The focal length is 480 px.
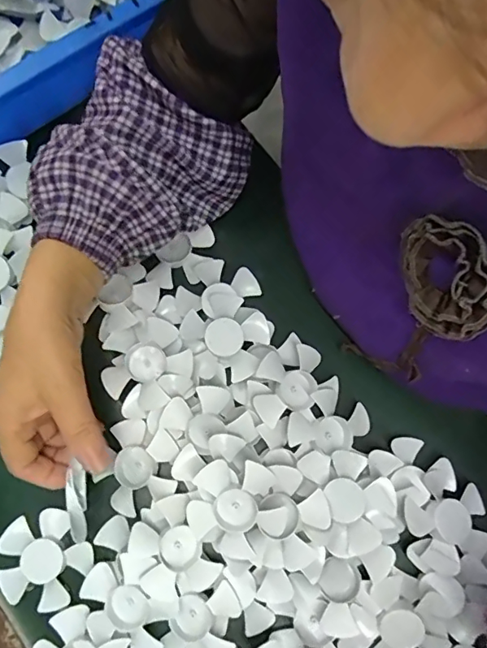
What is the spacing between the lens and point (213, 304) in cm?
40.3

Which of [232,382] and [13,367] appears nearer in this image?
[13,367]

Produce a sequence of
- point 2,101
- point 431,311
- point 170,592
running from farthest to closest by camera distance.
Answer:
point 2,101, point 170,592, point 431,311

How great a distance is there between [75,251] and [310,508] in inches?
10.08

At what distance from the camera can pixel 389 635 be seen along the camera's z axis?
0.356m

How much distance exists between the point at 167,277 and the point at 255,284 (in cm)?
7.7

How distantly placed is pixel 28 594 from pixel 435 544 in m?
0.313

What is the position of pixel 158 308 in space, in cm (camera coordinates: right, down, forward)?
(-7.3, -1.3, 40.9)

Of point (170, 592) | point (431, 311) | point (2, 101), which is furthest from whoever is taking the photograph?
point (2, 101)

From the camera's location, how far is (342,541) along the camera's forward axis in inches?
13.91

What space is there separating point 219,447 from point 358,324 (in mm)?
146

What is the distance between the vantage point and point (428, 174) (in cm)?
27.6

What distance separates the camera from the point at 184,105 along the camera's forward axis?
361mm

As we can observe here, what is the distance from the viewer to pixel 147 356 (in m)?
0.394

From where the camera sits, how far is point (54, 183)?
342 millimetres

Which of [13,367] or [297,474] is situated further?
[297,474]

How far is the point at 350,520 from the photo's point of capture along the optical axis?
14.09 inches

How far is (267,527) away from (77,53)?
0.401m

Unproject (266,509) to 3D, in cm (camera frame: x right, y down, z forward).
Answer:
(1.7, 13.7, 35.4)

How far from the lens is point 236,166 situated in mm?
402

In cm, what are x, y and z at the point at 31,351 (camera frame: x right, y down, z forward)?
(-13.8, 1.8, 30.9)

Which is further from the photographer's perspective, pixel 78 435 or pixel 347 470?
pixel 347 470

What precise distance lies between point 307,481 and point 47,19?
1.523 ft
